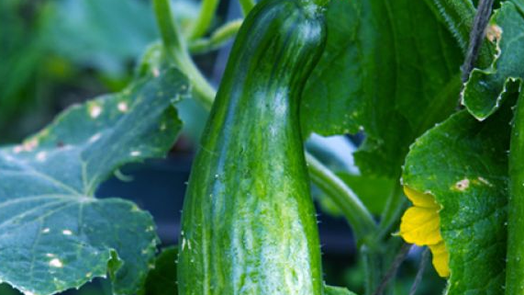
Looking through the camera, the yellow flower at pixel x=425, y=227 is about 59.4cm away.
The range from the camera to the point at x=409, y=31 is 65.9cm.
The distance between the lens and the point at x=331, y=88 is 66.7cm.
